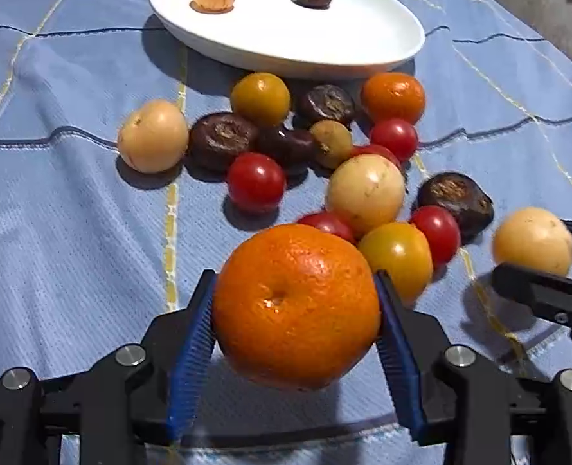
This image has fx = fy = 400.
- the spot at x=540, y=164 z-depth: 10.7in
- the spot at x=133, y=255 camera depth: 7.0in
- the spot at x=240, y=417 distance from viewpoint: 5.6in
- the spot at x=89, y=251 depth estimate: 6.9in
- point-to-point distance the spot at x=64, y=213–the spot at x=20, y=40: 8.8in
